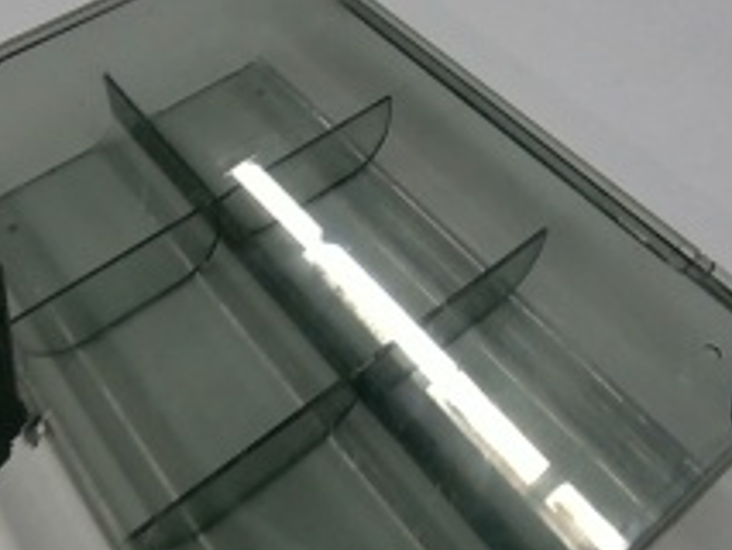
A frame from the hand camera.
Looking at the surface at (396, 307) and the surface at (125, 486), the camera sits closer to the surface at (125, 486).
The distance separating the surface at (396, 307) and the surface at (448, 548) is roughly 2.5 inches.
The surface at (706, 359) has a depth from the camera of 7.9 inches.
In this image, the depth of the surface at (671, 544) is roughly 6.9 inches.
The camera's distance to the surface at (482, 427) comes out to 7.3 inches.
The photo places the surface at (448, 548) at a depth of 6.7 inches.
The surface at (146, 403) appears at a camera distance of 7.3 inches.
